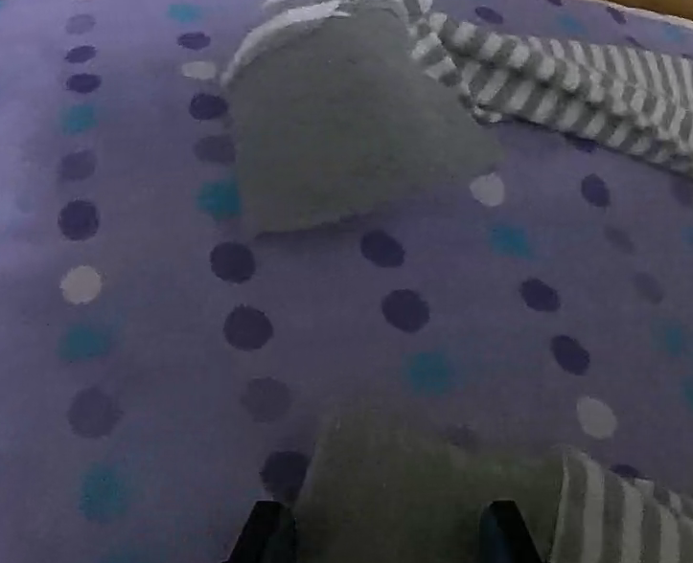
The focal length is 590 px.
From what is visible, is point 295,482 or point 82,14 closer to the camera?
point 295,482

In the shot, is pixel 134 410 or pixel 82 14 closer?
pixel 134 410

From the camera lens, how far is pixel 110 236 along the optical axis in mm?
149

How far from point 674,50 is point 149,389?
0.284m

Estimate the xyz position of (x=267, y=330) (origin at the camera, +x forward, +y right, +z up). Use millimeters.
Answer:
(139, -19, -12)

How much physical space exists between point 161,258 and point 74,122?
6.5 cm

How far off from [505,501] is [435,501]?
0.052 ft

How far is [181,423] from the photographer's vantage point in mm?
125

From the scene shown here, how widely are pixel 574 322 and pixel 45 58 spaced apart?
0.197 m

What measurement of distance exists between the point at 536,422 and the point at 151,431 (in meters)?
0.090

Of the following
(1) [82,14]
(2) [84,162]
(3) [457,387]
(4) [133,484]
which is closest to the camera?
(4) [133,484]

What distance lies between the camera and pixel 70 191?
0.155m

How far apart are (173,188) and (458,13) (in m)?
0.143

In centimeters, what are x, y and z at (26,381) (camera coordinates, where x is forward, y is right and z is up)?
(12.5, -7.7, -2.1)

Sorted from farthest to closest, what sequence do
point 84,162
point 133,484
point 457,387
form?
1. point 84,162
2. point 457,387
3. point 133,484

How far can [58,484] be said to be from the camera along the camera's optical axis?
113 mm

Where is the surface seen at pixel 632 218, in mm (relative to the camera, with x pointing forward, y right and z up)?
(177, 93, 23)

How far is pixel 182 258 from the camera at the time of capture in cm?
14.7

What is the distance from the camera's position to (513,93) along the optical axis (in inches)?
7.49

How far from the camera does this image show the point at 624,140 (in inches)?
7.63

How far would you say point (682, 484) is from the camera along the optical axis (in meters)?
0.128

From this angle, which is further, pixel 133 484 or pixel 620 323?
pixel 620 323

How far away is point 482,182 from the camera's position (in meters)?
0.174
